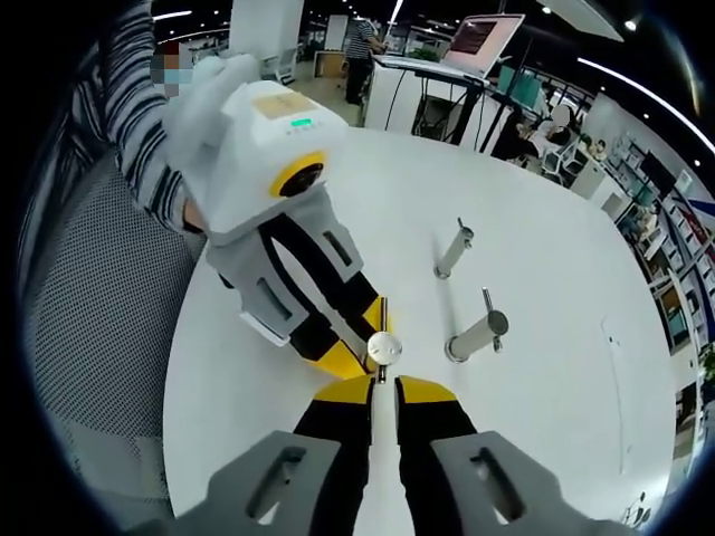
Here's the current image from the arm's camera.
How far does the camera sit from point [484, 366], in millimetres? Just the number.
189

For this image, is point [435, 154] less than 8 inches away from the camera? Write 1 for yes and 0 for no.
0

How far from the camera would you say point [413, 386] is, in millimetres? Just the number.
97

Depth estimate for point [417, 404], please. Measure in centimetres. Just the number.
8.3

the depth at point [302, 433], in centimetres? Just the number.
6.6

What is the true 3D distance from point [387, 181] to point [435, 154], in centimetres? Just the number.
16.7

